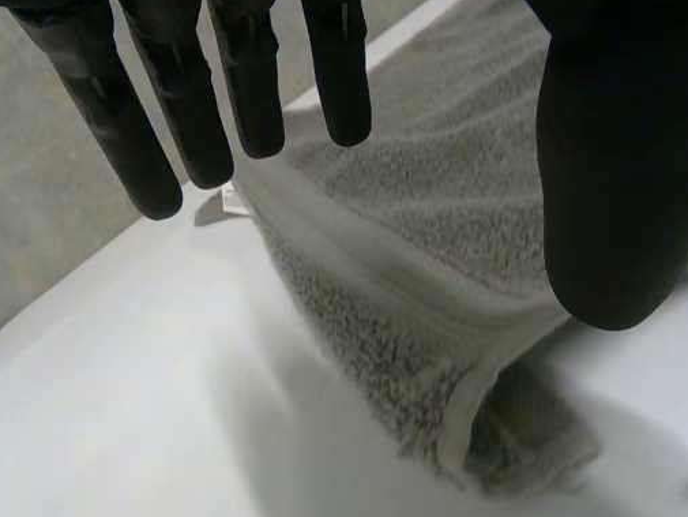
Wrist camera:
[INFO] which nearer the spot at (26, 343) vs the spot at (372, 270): The spot at (372, 270)
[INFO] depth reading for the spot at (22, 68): 538 mm
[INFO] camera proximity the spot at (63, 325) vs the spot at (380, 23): The spot at (63, 325)
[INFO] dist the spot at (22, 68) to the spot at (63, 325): 281 mm
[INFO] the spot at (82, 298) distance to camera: 485 mm
